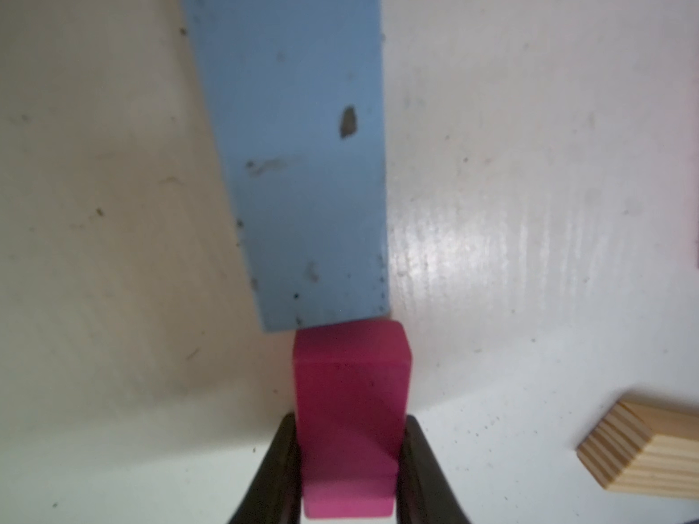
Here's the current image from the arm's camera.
> Distance of the blue block at (298, 172) from camera < 0.93 in?
No.
> Distance of the magenta block at (352, 402) from camera < 5 in?
Yes.
> Distance of the surface at (588, 500) from camera < 3 in?
No.
